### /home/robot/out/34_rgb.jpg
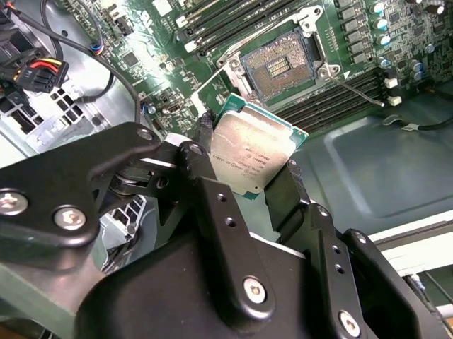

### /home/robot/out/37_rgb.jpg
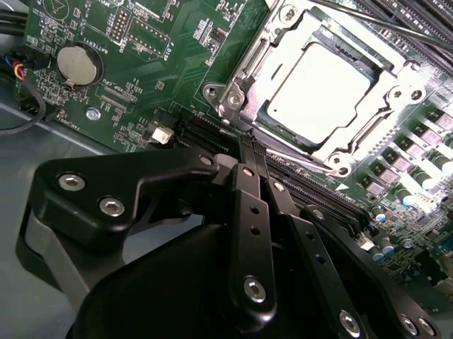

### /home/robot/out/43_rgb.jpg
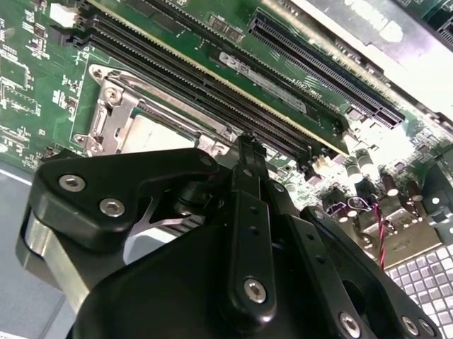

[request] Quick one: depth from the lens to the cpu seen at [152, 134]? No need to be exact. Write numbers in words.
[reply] one hundred sixty-nine millimetres
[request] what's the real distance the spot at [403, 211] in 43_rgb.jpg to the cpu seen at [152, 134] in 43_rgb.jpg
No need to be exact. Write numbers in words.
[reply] one hundred sixty-one millimetres
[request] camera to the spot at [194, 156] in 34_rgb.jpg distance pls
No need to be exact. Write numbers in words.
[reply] one hundred ten millimetres
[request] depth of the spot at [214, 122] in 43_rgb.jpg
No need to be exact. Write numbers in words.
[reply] one hundred sixty-four millimetres
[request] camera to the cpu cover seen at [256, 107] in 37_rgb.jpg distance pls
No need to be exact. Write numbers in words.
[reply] one hundred forty-eight millimetres
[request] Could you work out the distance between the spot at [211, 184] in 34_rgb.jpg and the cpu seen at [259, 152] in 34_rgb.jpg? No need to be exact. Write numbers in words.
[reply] sixty millimetres
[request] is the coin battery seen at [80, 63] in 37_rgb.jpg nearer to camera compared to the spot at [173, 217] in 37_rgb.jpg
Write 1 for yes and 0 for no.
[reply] 0
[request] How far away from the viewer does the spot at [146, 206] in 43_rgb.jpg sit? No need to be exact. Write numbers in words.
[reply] ninety-four millimetres
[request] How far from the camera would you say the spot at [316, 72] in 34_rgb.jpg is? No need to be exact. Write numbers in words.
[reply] two hundred sixty-seven millimetres
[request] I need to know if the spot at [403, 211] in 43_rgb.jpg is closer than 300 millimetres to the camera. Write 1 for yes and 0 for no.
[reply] 1
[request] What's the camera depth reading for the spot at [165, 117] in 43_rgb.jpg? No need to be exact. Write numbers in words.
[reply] one hundred sixty-four millimetres
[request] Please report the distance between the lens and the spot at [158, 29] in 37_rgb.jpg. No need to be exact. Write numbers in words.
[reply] one hundred thirty-seven millimetres
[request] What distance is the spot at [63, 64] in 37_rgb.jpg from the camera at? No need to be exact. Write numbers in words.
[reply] one hundred forty-two millimetres
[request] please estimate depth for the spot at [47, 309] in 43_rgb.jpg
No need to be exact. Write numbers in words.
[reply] one hundred seventy-six millimetres
